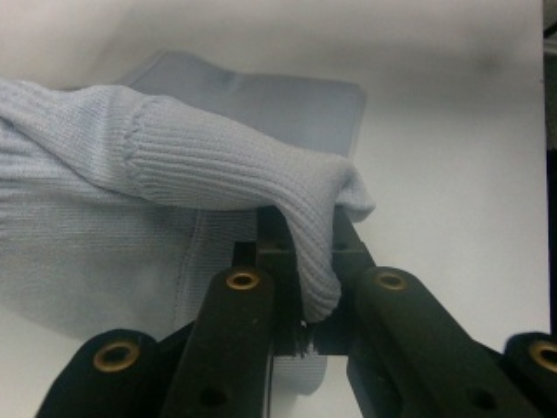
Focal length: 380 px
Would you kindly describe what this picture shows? A dark gripper with brass-coloured fittings is at a pale blue knitted garment lying on a white surface.
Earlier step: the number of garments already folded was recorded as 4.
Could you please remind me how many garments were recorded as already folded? 4 garments
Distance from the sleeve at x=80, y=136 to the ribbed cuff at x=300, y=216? 2.9 in.
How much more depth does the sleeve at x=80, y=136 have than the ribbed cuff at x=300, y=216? 1.0 in.
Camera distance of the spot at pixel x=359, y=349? 2.9 in.
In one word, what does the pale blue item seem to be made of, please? Fabric
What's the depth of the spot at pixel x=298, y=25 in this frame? 10.9 in.
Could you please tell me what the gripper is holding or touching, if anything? The gripper is holding the end of a pale blue ribbed knit cuff.
